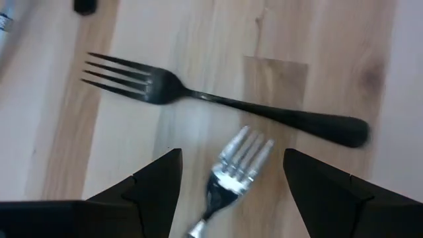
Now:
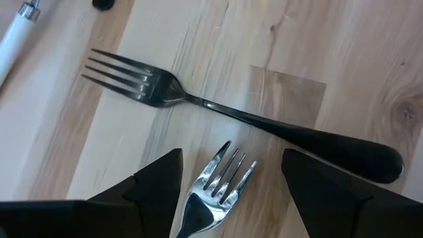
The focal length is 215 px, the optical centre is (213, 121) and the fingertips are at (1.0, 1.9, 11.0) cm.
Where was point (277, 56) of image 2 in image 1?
[264, 45]
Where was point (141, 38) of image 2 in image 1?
[133, 39]
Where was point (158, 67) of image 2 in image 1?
[155, 66]
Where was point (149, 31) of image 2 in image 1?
[140, 33]
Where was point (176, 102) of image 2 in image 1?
[179, 99]
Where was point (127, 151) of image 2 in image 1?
[138, 148]
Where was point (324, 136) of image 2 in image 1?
[311, 116]
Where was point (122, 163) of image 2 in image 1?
[134, 160]
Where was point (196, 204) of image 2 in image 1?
[217, 184]
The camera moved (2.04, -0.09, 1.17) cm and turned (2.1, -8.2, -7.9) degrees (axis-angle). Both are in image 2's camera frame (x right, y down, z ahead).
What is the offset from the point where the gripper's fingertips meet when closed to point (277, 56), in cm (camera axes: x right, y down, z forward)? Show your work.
Same point in image 1: (264, 45)
Lens distortion: small
Without the rotation = (264, 45) rotated by (-2.1, 8.2, 7.9) degrees = (307, 60)
Shift in x = 307 − 277 = 30 px
Pixels from centre = 307 − 213 = 94 px
Depth = (focal length × move right − pixels from centre × move ahead) / shift = (215 × 2.04 − 94 × 1.17) / 30 = (438.6 − 109.98) / 30 = 328.62 / 30 = 11.0 cm
Right of the camera = (x − centre x) × depth / focal length = (277 − 213) × 11.0 / 215 = 3.3 cm
Down from the camera = (y − centre y) × depth / focal length = (56 − 121) × 11.0 / 215 = -3.3 cm
Offset = (right, down, depth) − fingertips = (3.3, -3.3, 11.0) − (1.0, 1.9, 11.0) = (2.3, -5.2, 0.0) cm
If I closed now, would that point be between the fingertips? no
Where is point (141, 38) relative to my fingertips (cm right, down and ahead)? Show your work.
Same point in image 1: (133, 39)
Lens distortion: small
Without the rotation = (133, 39) rotated by (-2.1, 8.2, 7.9) degrees = (178, 43)
Shift in x = 178 − 141 = 37 px
Pixels from centre = 178 − 213 = -35 px
Depth = (focal length × move right − pixels from centre × move ahead) / shift = (215 × 2.04 − (-35) × 1.17) / 37 = (438.6 − (-40.95)) / 37 = 479.55 / 37 = 13.0 cm
Right of the camera = (x − centre x) × depth / focal length = (141 − 213) × 13.0 / 215 = -4.4 cm
Down from the camera = (y − centre y) × depth / focal length = (38 − 121) × 13.0 / 215 = -5.0 cm
Offset = (right, down, depth) − fingertips = (-4.4, -5.0, 13.0) − (1.0, 1.9, 11.0) = (-5.4, -6.9, 2.0) cm
If I closed now, would that point be between the fingertips? no
